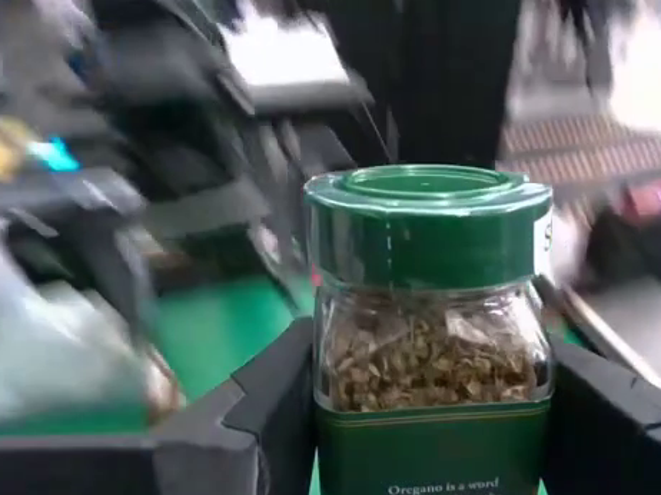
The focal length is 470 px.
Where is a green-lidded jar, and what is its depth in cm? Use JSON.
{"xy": [431, 235], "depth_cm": 7.2}
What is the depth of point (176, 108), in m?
0.26
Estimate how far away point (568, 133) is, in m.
3.82
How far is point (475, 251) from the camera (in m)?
0.07
